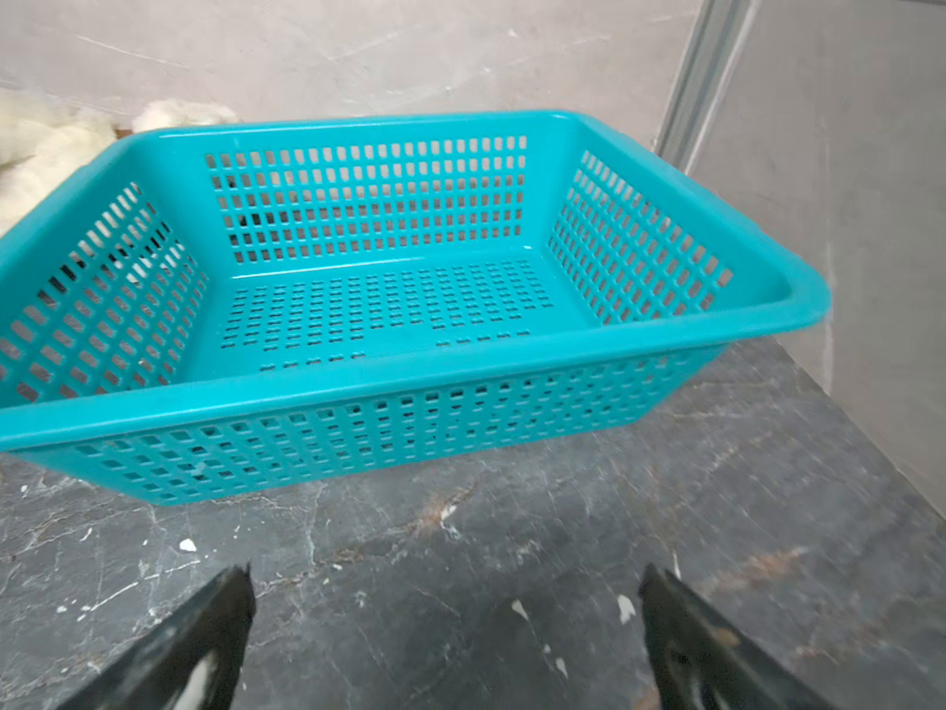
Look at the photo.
For alignment with the teal basket near (272, 305), would you move the gripper left or right? Reply in plain English.
Pretty sure it's left.
if the hand moves 150 millimeters straight ahead, does it still fall short of the teal basket near (272, 305)
yes
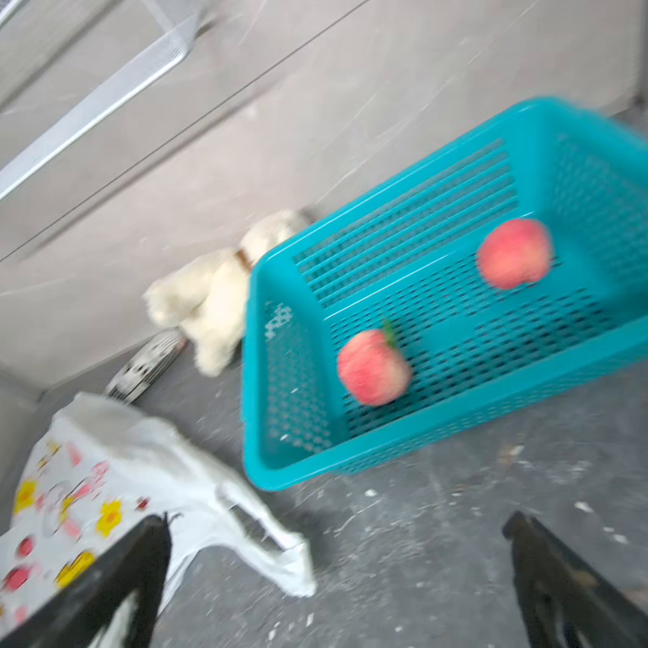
For alignment with the peach near (516, 252), would you move the gripper left or right? Reply in plain English.
Pretty sure it's right.
if the hand moves 100 millimeters straight ahead, does it still fall short of the peach near (516, 252)
yes
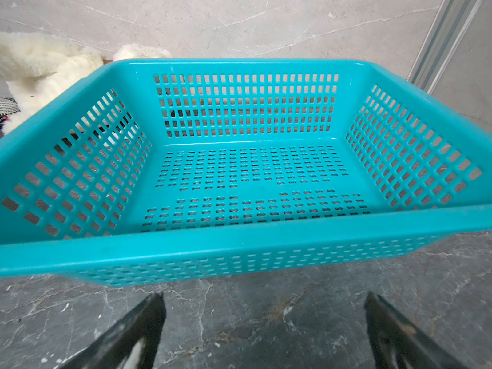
For alignment with the teal basket near (232, 167), would you move the gripper left or right? Reply in plain English.
Pretty sure it's left.
if the hand moves 400 millimeters straight ahead, does it still fall short of the teal basket near (232, 167)
no
